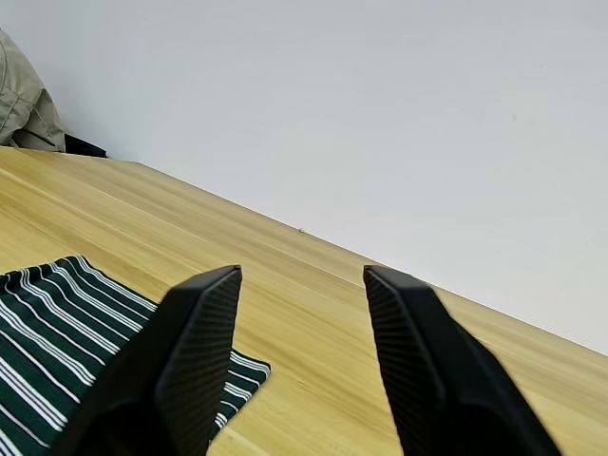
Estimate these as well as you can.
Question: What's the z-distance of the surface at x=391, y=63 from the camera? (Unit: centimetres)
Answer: about 66.4 centimetres

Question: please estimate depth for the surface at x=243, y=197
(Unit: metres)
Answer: about 0.900 metres

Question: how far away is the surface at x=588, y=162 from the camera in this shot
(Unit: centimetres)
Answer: about 57.4 centimetres

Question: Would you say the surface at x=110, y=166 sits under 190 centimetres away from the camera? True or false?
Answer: true

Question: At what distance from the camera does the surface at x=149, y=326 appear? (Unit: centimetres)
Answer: about 6.4 centimetres

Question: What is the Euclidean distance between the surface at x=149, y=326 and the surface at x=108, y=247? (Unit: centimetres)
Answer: about 46.1 centimetres

